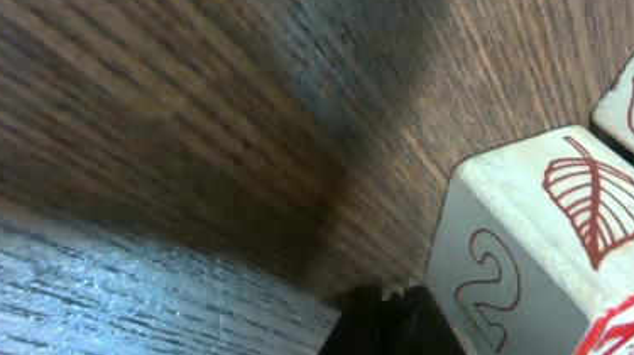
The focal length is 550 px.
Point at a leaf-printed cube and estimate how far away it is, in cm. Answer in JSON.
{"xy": [573, 256], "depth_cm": 7.3}
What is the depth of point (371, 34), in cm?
6.2
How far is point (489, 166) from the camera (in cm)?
8.5
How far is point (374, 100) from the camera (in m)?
0.07
